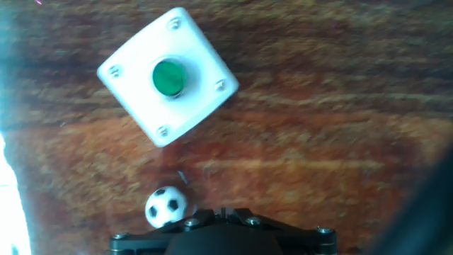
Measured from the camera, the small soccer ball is 27.4 cm away.
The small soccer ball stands 4.0 cm high.
